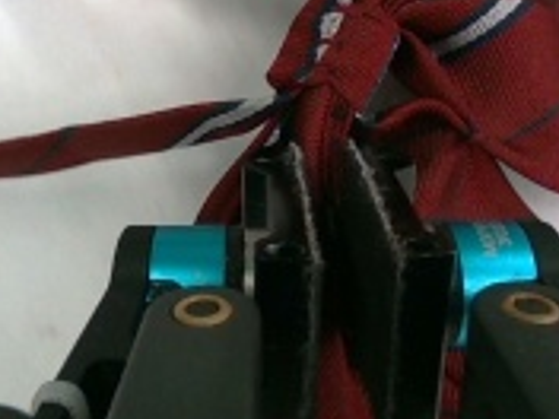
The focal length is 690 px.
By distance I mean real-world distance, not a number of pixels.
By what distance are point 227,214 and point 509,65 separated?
0.046 m

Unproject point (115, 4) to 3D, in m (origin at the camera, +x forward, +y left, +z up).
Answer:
(0.130, 0.032, 0.040)

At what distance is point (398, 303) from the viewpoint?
7.3 cm

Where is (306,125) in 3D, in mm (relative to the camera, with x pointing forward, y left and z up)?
(95, -4, 12)

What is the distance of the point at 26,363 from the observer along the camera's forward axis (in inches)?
4.72

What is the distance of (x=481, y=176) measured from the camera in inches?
4.04

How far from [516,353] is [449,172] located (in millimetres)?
43

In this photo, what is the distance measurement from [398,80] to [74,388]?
0.063 metres

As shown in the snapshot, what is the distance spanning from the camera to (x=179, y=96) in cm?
12.8

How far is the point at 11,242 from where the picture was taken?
0.123 m

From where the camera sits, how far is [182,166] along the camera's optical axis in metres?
0.126

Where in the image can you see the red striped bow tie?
[532, 33]

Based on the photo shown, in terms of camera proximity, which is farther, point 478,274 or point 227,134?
point 227,134

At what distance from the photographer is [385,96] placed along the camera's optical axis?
4.02 inches

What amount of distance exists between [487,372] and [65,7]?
104 mm

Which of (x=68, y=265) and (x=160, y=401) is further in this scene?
(x=68, y=265)

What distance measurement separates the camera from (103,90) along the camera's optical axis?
128 millimetres

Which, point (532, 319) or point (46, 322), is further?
point (46, 322)
